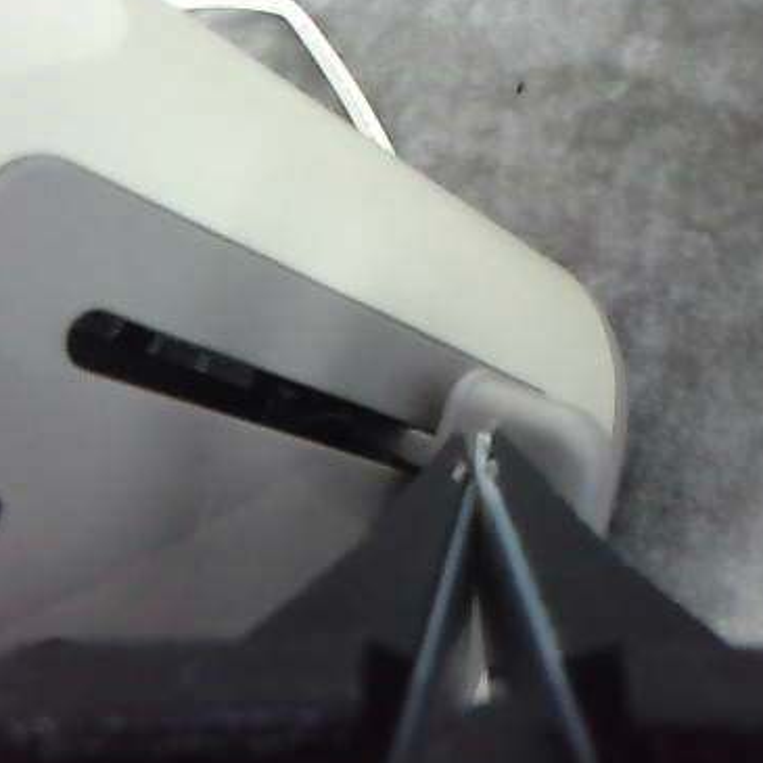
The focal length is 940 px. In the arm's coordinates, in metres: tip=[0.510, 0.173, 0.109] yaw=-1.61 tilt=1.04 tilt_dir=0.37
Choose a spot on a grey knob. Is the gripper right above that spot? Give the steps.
Grey knob: at (529, 423)
Spot straight below the gripper: (728, 623)
Error right in the picture ≈ -0.008 m
Error up in the picture ≈ 0.022 m
Picture right, in the arm's axes = (cos(yaw), sin(yaw)) = (cos(-1.61), sin(-1.61)) = (-0.039, -0.999)
Picture up, in the arm's axes = (-sin(yaw), cos(yaw)) = (0.999, -0.039)
Move = error right × picture right + error up × picture up = -0.008 × (-0.039, -0.999) + 0.022 × (0.999, -0.039) = (0.022, 0.007) m
Goal = tip + move = (0.510, 0.173) + (0.022, 0.007) = (0.532, 0.180) m
Distance to move = √(0.022² + 0.007²) = 0.023 m
Lined up (within 0.02 m)? 0.023 ≥ 0.02, so no
